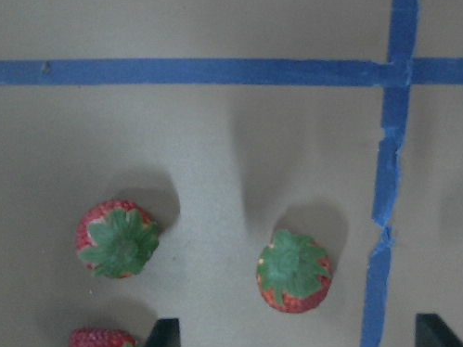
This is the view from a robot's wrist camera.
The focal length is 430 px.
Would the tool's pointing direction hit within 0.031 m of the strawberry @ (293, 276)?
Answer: Yes.
